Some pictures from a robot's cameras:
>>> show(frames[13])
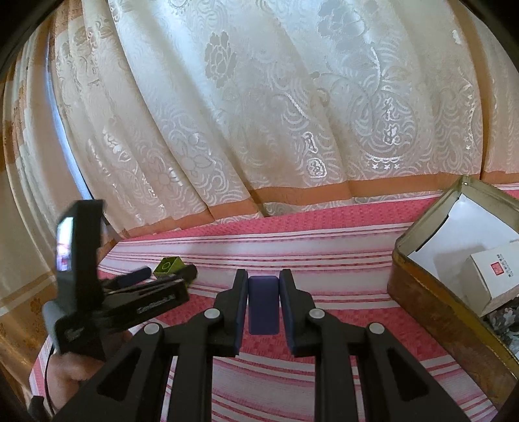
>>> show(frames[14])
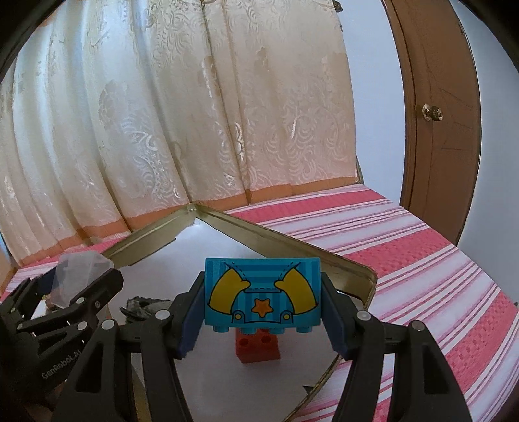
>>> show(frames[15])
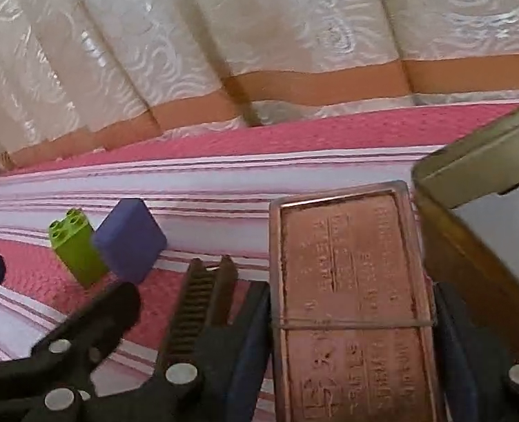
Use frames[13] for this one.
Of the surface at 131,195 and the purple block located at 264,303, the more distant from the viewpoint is the surface at 131,195.
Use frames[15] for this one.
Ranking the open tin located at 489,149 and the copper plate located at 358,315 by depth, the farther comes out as the open tin.
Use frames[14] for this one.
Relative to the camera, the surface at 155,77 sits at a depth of 0.244 m.
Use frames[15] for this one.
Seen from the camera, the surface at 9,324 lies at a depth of 0.278 m.
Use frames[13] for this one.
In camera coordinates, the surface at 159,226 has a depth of 0.428 m.
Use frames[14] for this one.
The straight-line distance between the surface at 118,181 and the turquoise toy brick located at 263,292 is 0.372 m.
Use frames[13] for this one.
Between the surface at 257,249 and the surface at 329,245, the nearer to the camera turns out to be the surface at 329,245.
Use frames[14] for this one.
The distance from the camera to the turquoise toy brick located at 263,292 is 0.097 m.
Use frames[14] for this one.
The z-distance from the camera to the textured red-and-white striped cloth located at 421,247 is 0.217 m.
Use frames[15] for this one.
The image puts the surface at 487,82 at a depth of 0.274 m.
